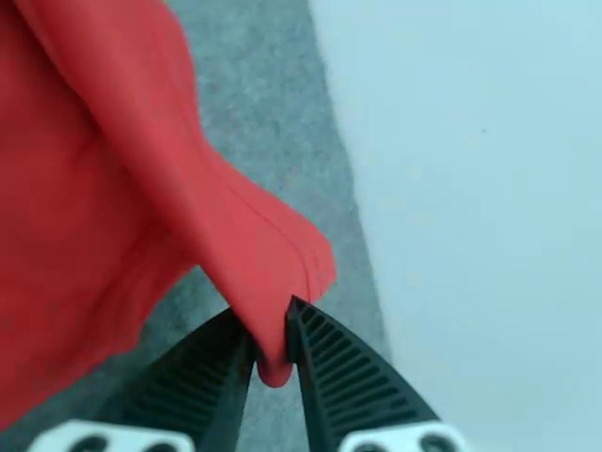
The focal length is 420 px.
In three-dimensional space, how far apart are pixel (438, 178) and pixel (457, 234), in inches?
2.6
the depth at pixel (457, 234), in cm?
44.3
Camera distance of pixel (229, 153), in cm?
27.9
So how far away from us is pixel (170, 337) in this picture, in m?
0.240
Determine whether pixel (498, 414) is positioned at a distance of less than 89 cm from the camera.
Yes
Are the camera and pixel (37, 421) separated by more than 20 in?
No
